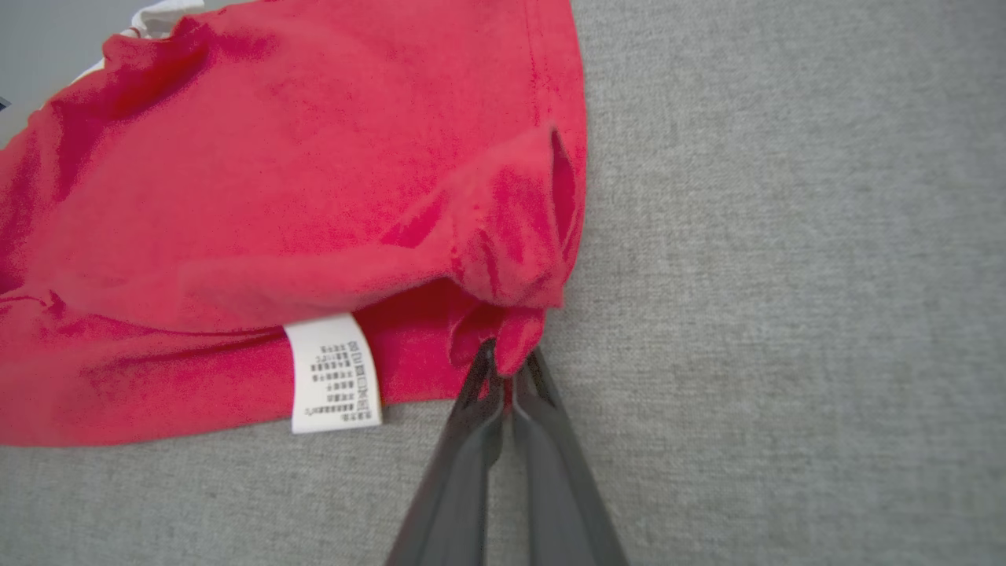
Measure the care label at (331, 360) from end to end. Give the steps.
Physical span ≈ 3.0 cm
Edges: (327, 319), (338, 429)
Span in the image = sqrt((338 - 327)^2 + (429 - 319)^2) = 111 px
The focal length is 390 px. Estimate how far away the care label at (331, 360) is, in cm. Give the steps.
Distance from the camera = focal length * physical span / span in the image = 390 * 3.0 / 111 = 10.5 cm
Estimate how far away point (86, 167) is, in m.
0.198
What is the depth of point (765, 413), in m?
0.082
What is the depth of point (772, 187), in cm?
9.8
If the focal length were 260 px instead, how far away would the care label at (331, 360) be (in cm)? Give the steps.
Distance from the camera = focal length * physical span / span in the image = 260 * 3.0 / 111 = 7.0 cm
